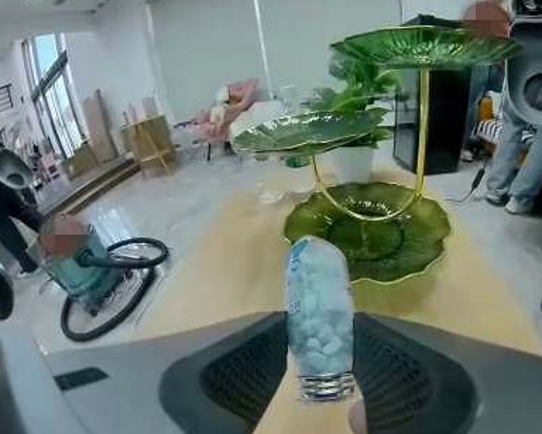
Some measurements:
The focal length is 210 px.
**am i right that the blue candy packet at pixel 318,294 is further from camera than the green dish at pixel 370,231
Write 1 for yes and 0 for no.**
0

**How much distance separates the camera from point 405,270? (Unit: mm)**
Approximately 205 millimetres.

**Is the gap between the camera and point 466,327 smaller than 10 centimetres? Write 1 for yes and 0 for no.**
0

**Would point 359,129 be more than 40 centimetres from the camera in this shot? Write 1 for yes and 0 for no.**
0

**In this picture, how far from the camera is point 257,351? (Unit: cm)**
Approximately 8.7 centimetres.

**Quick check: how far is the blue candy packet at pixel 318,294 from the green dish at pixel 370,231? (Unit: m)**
Approximately 0.235 metres.

